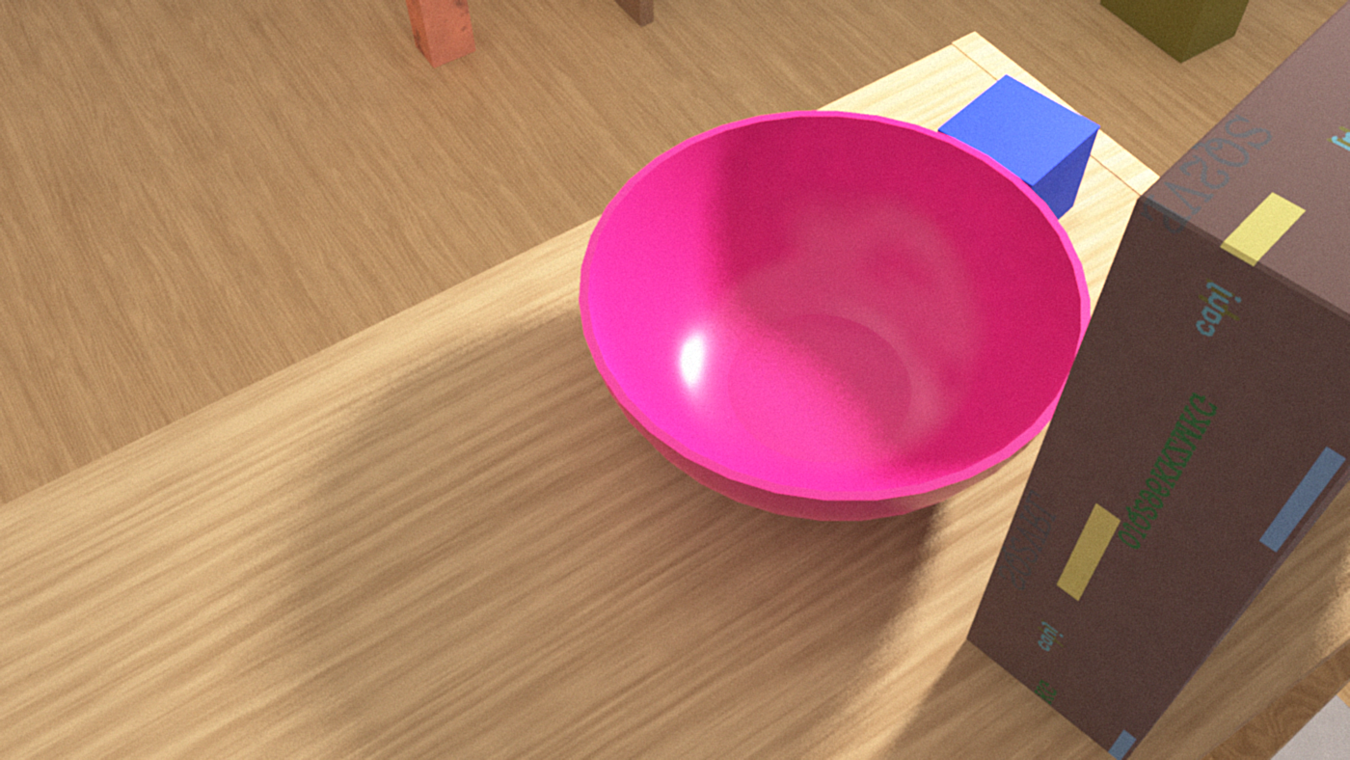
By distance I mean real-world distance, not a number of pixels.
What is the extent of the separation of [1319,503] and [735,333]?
9.47 inches

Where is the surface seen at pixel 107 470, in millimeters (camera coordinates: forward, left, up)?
(442, 196, -31)

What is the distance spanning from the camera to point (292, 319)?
2182 millimetres

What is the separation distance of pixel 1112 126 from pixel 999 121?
6.943ft

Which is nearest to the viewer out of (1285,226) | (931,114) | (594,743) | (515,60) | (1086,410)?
(1285,226)

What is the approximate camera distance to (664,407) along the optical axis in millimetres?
432

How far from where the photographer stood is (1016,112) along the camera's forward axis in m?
0.48

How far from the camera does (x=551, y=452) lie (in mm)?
444

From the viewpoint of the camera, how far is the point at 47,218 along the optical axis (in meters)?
2.33

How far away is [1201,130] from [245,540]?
235.9cm

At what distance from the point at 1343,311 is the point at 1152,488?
2.97 inches

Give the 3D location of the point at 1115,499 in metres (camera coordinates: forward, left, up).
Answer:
(0.303, -0.104, -0.028)

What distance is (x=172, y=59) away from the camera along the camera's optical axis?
259.3 centimetres

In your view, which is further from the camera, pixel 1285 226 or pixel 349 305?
pixel 349 305

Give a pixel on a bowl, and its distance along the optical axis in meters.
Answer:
(832, 312), 0.473 meters

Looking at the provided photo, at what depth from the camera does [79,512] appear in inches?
17.01

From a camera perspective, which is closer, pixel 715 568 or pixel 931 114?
pixel 715 568

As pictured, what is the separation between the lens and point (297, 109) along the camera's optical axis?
249.8cm
